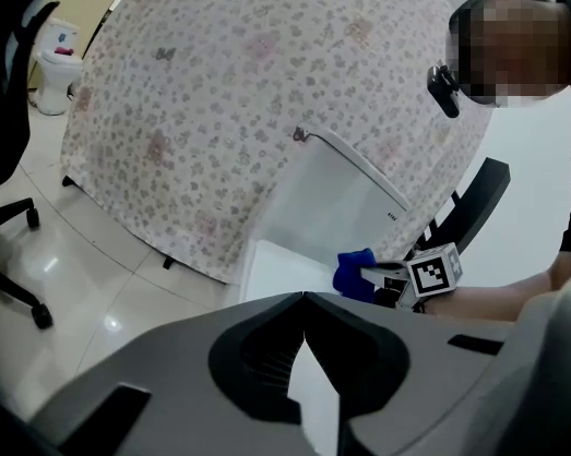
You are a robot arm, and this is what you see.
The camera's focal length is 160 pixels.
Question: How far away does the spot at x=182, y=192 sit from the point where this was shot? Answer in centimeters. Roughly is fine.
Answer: Approx. 57 centimetres

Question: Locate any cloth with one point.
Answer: x=353, y=271

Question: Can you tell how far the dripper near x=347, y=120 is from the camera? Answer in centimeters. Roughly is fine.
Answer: Not in view

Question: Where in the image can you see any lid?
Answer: x=285, y=266

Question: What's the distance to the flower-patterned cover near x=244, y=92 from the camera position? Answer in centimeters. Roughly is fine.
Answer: Approx. 41 centimetres

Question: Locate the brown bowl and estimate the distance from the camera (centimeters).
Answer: No brown bowl visible

